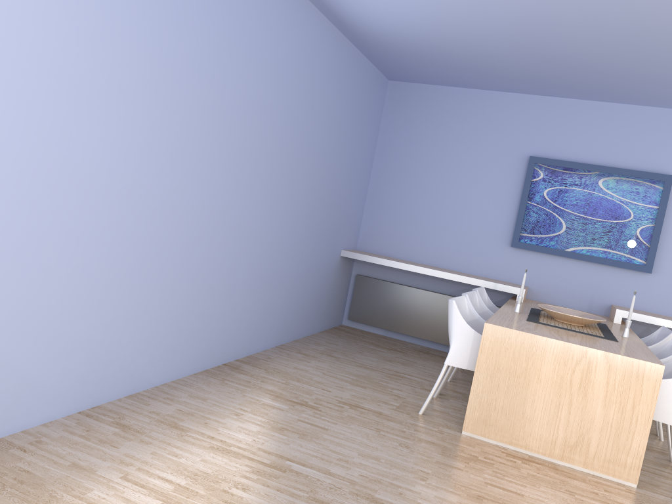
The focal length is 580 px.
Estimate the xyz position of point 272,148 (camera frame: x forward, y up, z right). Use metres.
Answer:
(4.19, 0.74, -0.46)

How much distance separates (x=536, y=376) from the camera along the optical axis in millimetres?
3492

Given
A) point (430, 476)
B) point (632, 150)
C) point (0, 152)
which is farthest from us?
point (632, 150)

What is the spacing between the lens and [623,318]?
5.43 m

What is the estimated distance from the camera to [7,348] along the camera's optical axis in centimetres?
245

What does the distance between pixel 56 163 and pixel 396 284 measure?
4140mm

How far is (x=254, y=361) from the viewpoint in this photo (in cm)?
438

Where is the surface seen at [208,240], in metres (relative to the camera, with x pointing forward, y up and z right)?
(3.67, 0.07, -0.81)

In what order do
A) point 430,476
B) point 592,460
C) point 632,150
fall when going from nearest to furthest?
point 430,476
point 592,460
point 632,150

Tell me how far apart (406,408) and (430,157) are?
9.87 feet

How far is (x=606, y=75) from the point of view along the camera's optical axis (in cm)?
468

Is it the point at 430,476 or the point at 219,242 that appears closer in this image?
the point at 430,476

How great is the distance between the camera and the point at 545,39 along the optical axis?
4136 millimetres

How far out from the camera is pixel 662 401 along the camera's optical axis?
11.1 feet

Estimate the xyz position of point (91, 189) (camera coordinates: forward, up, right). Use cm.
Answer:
(270, 29, -113)

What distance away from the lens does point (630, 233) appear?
17.5ft

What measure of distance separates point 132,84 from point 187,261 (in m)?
1.12

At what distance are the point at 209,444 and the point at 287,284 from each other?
2.18m

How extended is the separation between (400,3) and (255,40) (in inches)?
41.4

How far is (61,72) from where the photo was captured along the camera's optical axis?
2421mm

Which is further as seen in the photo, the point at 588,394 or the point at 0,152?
the point at 588,394

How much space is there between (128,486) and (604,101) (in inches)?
203

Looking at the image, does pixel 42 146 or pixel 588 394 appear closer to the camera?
pixel 42 146
